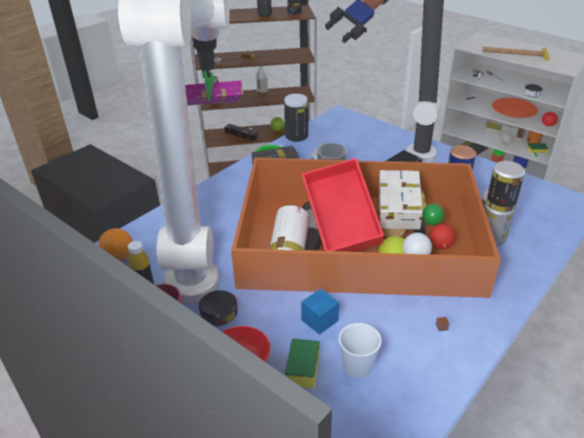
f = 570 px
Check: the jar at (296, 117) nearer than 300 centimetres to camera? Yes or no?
yes

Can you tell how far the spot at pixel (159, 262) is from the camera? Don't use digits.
one hundred twenty-seven centimetres

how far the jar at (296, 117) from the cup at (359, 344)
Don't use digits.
ninety centimetres

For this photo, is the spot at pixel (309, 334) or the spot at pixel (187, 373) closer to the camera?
the spot at pixel (187, 373)

